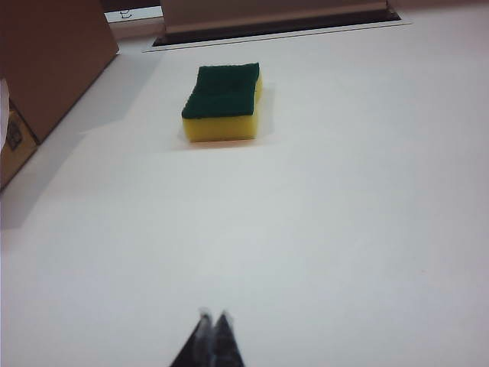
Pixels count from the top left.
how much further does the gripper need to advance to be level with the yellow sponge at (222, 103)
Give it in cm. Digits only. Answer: 26.6
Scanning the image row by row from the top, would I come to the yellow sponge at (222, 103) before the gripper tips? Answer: Yes.
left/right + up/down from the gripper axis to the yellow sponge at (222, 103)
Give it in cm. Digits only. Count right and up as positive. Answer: -2.2, -3.0
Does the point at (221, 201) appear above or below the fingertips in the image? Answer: Above.
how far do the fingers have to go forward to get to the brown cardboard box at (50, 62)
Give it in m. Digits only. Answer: 0.338
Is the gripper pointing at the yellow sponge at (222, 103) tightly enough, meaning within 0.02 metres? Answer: No.
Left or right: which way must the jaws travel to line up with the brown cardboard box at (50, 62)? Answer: left
